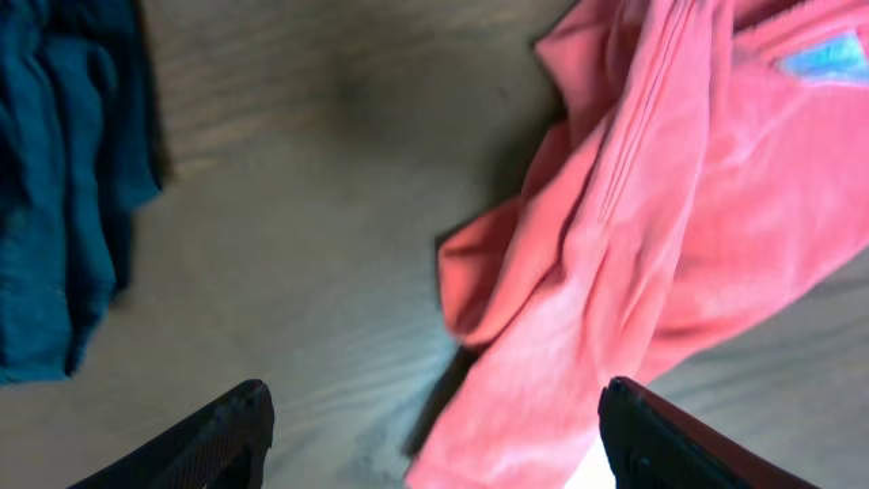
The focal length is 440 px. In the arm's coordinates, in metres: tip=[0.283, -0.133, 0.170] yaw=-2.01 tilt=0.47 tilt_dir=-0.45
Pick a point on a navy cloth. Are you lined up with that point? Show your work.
Navy cloth: at (76, 117)
Going straight down, the gripper lands at: (433, 303)
Offset right in the image ≈ -0.183 m
Offset up in the image ≈ 0.100 m
Image right, in the arm's axes = (cos(yaw), sin(yaw)) = (cos(-2.01), sin(-2.01)) = (-0.425, -0.905)
Image up, in the arm's axes = (-sin(yaw), cos(yaw)) = (0.905, -0.425)
Move = offset right · image right + offset up · image up = -0.183 · (-0.425, -0.905) + 0.100 · (0.905, -0.425) = (0.168, 0.123) m
New position = tip + move = (0.283, -0.133) + (0.168, 0.123) = (0.451, -0.010) m
Length of the move = √(0.168² + 0.123²) = 0.208 m
Lined up (within 0.02 m)? 0.208 ≥ 0.02, so no
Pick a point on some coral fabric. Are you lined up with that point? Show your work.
Coral fabric: at (686, 215)
Going straight down, the gripper lands at: (433, 303)
Offset right in the image ≈ 0.130 m
Offset up in the image ≈ 0.052 m
Image right, in the arm's axes = (cos(yaw), sin(yaw)) = (cos(-2.01), sin(-2.01)) = (-0.425, -0.905)
Image up, in the arm's axes = (-sin(yaw), cos(yaw)) = (0.905, -0.425)
Move = offset right · image right + offset up · image up = 0.130 · (-0.425, -0.905) + 0.052 · (0.905, -0.425) = (-0.008, -0.140) m
New position = tip + move = (0.283, -0.133) + (-0.008, -0.140) = (0.275, -0.273) m
Length of the move = √((-0.008)² + (-0.140)²) = 0.140 m
Lined up (within 0.02 m)? 0.140 ≥ 0.02, so no
